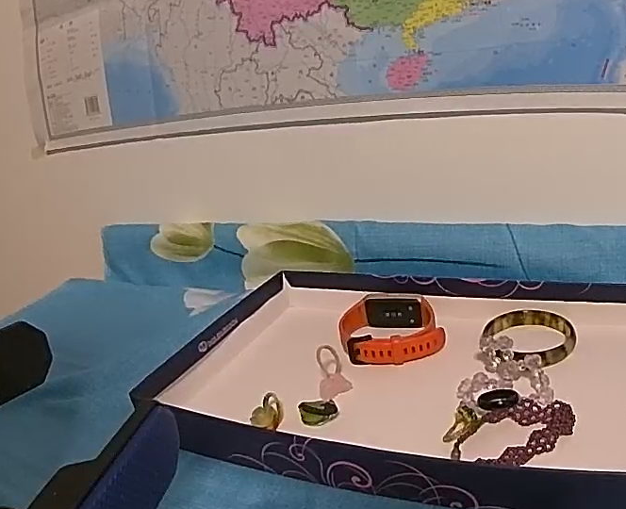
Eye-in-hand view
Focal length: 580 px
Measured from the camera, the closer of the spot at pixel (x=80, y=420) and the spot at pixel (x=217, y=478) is the spot at pixel (x=217, y=478).
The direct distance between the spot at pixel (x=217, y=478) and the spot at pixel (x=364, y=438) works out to 82 millimetres.
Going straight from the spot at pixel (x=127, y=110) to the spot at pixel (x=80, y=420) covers 378 millimetres.
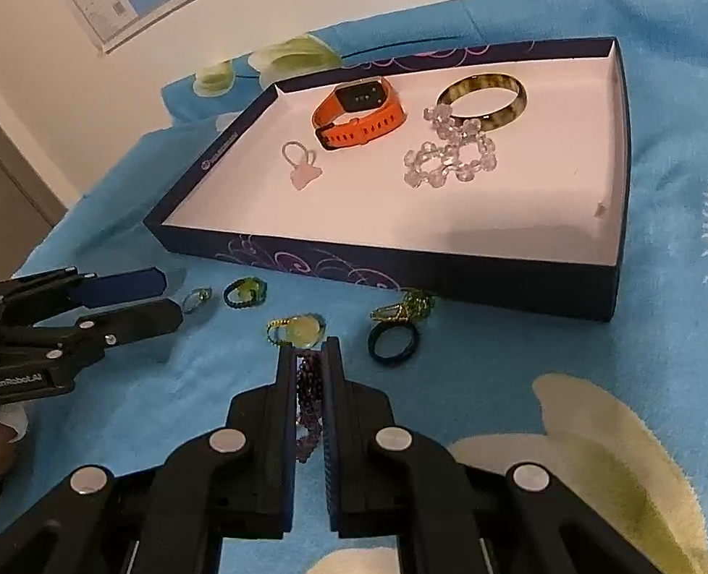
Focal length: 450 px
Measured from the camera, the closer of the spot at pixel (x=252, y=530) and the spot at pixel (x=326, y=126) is the spot at pixel (x=252, y=530).
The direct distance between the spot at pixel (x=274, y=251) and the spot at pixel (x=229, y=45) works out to 385 millimetres.
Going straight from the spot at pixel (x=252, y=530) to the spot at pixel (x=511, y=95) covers 282 millimetres.
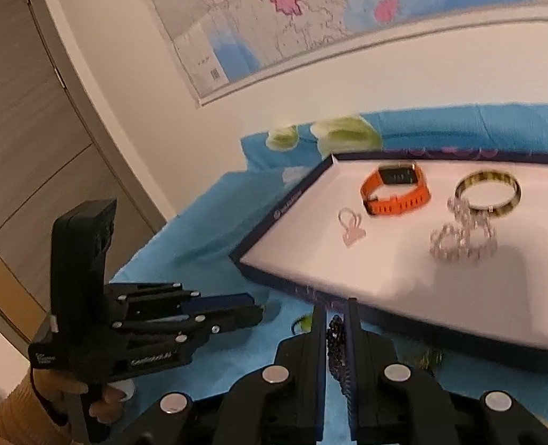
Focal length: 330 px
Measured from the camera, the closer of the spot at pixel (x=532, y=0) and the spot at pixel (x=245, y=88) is the spot at pixel (x=532, y=0).
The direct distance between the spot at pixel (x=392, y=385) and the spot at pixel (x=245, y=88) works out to 581 millimetres.
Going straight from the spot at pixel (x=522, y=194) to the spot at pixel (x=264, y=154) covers 463 millimetres.
